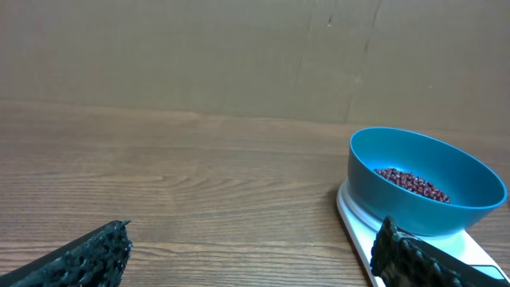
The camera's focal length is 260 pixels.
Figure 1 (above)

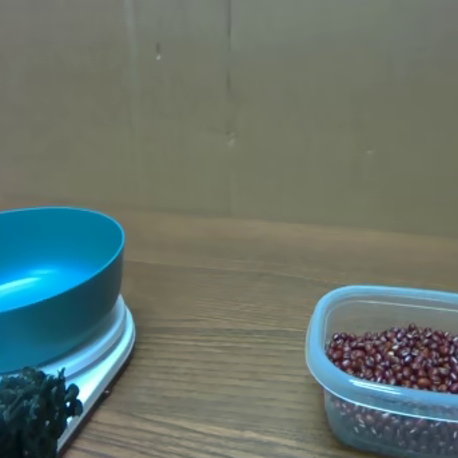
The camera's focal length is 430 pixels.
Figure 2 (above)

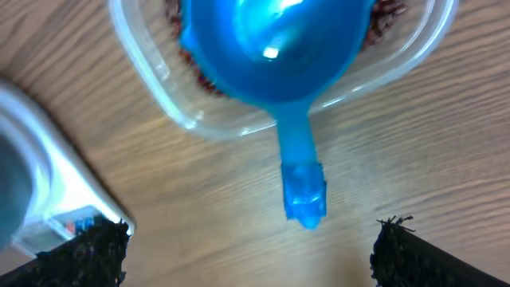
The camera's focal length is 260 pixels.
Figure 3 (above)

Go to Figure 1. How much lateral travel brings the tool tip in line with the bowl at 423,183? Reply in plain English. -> About 0.225 m to the right, I think.
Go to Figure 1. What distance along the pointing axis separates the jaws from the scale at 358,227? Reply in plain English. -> Close to 0.165 m.
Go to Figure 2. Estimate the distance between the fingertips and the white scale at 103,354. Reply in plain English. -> The white scale at 103,354 is 0.273 m away.
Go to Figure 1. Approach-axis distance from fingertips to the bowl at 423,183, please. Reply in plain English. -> That'd be 0.219 m.
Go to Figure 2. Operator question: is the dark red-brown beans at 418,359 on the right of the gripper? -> Yes.
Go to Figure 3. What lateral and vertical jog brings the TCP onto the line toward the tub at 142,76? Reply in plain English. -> Adjust 0.095 m to the left and 0.031 m up.
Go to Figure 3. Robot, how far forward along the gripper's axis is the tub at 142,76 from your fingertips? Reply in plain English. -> About 0.151 m.
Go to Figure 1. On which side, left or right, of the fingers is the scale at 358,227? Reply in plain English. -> My answer: right.
